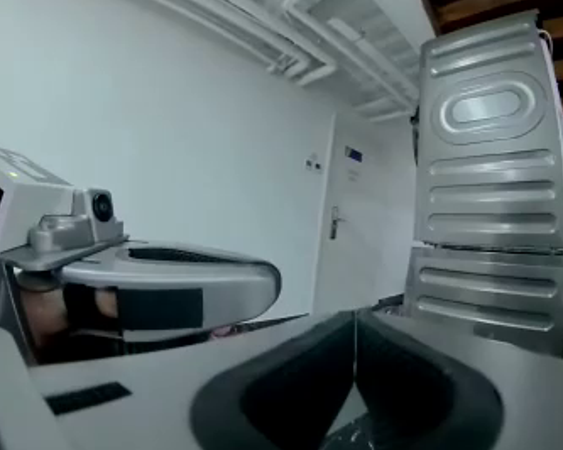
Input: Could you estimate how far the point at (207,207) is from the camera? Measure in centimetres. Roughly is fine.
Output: 185 cm
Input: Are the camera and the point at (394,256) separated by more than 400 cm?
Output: No
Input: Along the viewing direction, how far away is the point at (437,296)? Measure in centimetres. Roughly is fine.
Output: 68 cm
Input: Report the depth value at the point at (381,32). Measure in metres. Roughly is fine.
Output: 1.60 m
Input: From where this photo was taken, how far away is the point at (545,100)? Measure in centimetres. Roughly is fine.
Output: 40 cm
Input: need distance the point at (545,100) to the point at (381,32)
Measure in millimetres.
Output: 1710 mm
